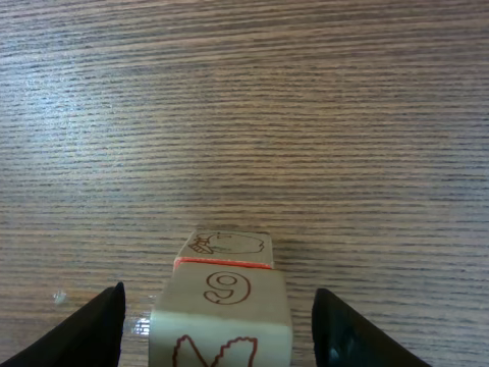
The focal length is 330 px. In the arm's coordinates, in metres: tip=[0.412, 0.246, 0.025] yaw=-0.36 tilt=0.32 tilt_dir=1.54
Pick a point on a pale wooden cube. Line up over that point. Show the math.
Pale wooden cube: pixel (219, 315)
Going straight down, the gripper lands at: (217, 303)
Offset right in the picture ≈ 0.003 m
Offset up in the picture ≈ 0.010 m, after correcting for the viewing angle (in raw pixels, the point is below the landing spot)
Picture right, in the arm's axes = (cos(yaw), sin(yaw)) = (cos(-0.36), sin(-0.36)) = (0.936, -0.352)
Picture up, in the arm's axes = (-sin(yaw), cos(yaw)) = (0.352, 0.936)
Move = offset right × picture right + offset up × picture up = 0.003 × (0.936, -0.352) + 0.010 × (0.352, 0.936) = (0.006, 0.008) m
Target = tip + move = (0.412, 0.246) + (0.006, 0.008) = (0.418, 0.254) m
Distance to move = √(0.006² + 0.008²) = 0.010 m
Lined up already (within 0.02 m)? 0.010 < 0.02, so yes
